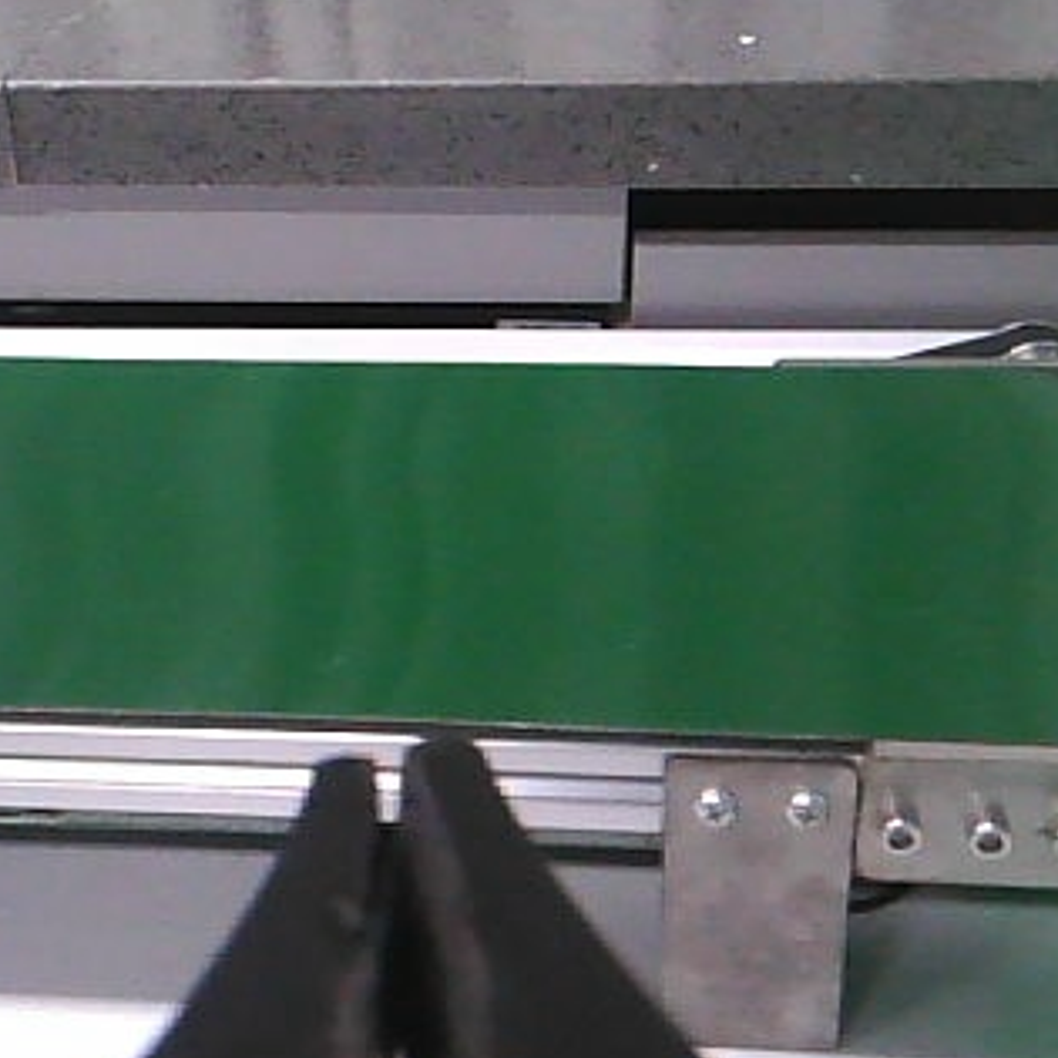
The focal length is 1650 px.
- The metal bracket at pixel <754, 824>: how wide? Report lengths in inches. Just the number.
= 1.3
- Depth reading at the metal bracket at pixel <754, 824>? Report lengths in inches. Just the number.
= 11.6
